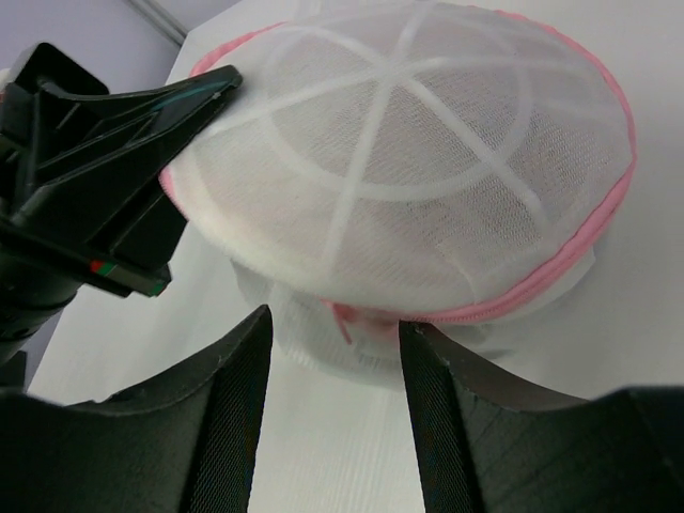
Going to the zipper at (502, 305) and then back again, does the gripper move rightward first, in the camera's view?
yes

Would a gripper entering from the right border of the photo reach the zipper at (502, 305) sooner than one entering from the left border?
yes

